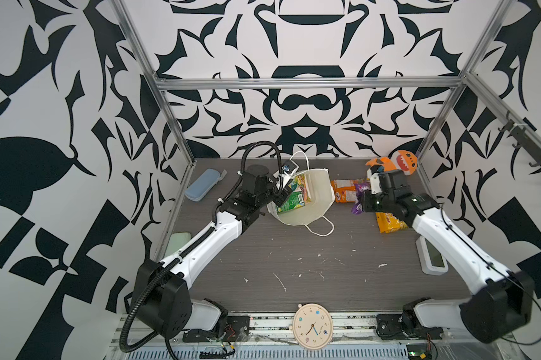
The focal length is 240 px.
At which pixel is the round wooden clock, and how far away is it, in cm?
(309, 319), 74.9 cm
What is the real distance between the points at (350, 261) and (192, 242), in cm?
60.7
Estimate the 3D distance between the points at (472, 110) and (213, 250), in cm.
100.5
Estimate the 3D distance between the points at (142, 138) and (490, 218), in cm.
128.5
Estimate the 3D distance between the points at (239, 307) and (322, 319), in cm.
27.7
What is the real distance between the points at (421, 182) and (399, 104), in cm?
39.6
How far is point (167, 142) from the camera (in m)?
1.086
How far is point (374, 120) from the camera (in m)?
1.118
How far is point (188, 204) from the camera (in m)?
1.057
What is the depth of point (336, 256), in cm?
91.0
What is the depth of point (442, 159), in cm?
108.5
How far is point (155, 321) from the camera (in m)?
0.419
